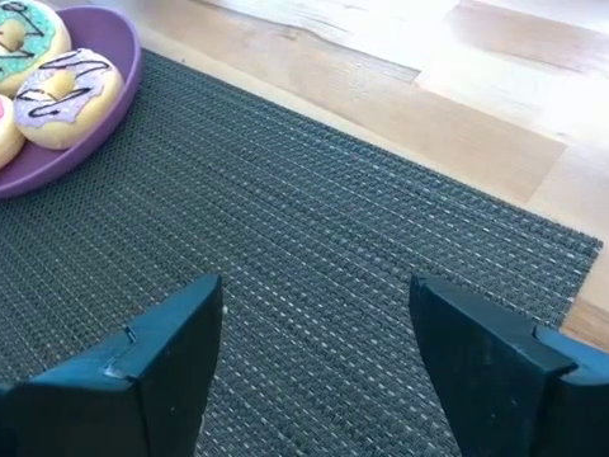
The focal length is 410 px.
point (305,281)-to-point (113,253) depth gap (inches): 1.3
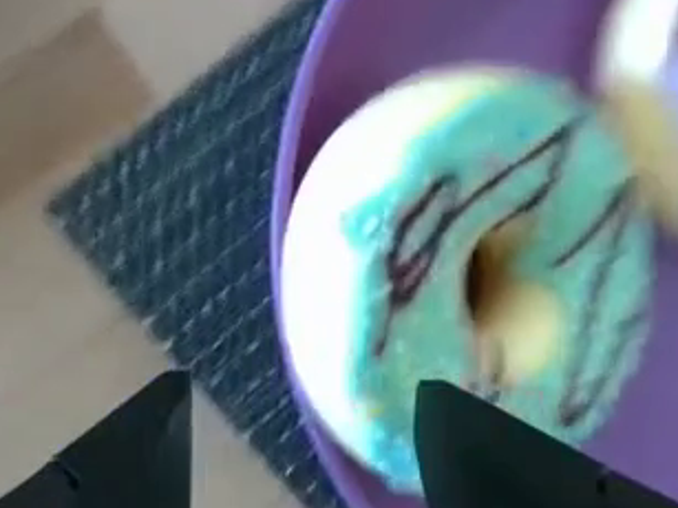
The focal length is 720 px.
point (365,239)-to-point (559,363) depth gap (inches): 0.8
